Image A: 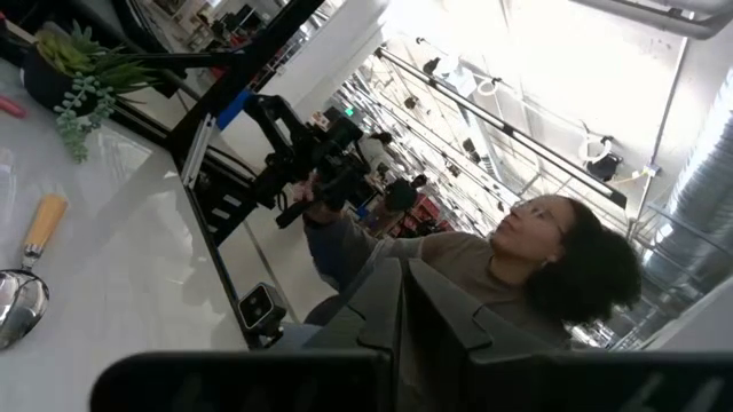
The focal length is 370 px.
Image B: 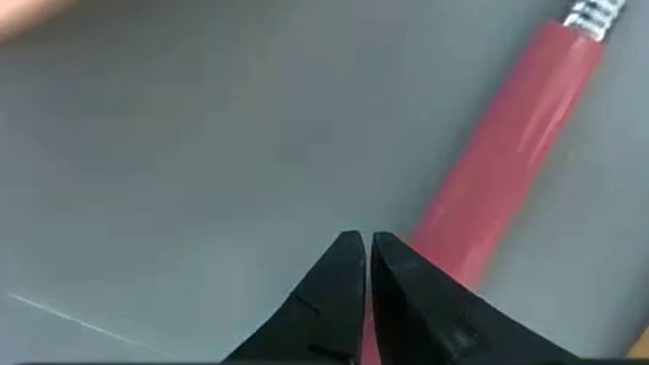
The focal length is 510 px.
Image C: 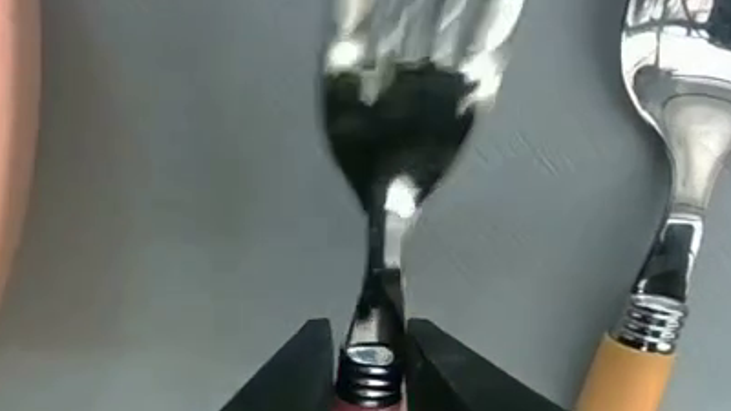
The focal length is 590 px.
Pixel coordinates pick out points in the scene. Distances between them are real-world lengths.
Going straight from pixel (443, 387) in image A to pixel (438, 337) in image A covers 0.9 centimetres.
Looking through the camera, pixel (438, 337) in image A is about 7.1 centimetres away.
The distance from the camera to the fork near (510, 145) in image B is 11.6 centimetres.
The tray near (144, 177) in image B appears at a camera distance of 13.2 centimetres.
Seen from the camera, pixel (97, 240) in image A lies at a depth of 41.2 centimetres.
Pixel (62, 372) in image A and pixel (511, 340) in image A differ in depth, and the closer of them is pixel (511, 340) in image A.
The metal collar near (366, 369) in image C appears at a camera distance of 10.0 centimetres.
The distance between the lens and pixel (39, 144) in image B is 13.3 centimetres.
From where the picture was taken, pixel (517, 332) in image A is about 6.4 centimetres away.
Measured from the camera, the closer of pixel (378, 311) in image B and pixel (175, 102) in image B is pixel (378, 311) in image B.
